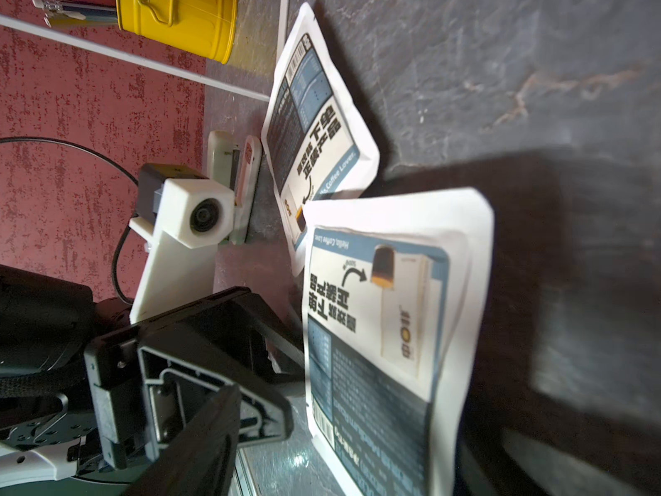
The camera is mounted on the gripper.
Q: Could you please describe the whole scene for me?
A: Two printed coffee packets with white edges are on a dark grey, marked surface, near a black robotic gripper. A white camera-like device with a cable is beside the gripper, and a yellow container stands further back. Behind them is a textured reddish-pink surface.
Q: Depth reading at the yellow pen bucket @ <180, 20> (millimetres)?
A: 303 millimetres.
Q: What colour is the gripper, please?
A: Black
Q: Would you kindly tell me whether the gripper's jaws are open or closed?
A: They look open
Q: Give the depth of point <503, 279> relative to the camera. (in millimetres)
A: 79 millimetres.
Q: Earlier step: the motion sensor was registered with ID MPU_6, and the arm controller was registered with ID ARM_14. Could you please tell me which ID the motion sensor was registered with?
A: MPU_6
